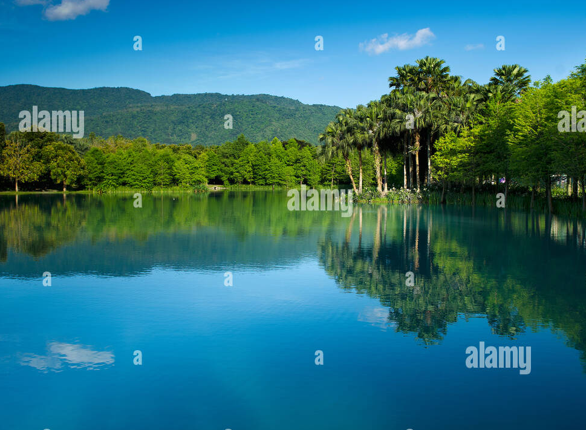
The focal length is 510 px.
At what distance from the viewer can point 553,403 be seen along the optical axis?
7012 millimetres

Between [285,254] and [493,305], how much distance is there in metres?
10.7

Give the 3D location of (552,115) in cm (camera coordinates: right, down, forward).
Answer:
(2051, -783, 3951)

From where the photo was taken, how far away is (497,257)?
1986 centimetres

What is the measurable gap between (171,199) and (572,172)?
2268 inches

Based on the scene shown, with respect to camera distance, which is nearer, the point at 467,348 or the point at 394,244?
the point at 467,348

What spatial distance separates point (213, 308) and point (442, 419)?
7483mm

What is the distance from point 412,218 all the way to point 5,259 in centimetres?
2818

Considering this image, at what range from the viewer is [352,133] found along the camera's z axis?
2586 inches

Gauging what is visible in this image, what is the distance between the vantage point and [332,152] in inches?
2700

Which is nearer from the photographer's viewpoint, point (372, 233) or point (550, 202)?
point (372, 233)

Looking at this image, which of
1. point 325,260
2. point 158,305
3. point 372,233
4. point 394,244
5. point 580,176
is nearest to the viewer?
point 158,305

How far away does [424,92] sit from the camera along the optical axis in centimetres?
6248

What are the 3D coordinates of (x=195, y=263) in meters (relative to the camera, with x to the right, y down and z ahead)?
(-3.68, 1.87, 19.57)

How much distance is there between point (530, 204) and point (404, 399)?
44.6 meters

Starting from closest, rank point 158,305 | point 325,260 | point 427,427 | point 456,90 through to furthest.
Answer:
point 427,427
point 158,305
point 325,260
point 456,90

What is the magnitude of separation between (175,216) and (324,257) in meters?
24.3

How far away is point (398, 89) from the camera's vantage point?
67654 mm

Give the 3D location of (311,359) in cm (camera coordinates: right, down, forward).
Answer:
(34, 264, 924)

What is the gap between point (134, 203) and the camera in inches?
2645

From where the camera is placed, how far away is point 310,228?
107 feet

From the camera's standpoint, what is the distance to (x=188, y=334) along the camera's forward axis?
1083cm
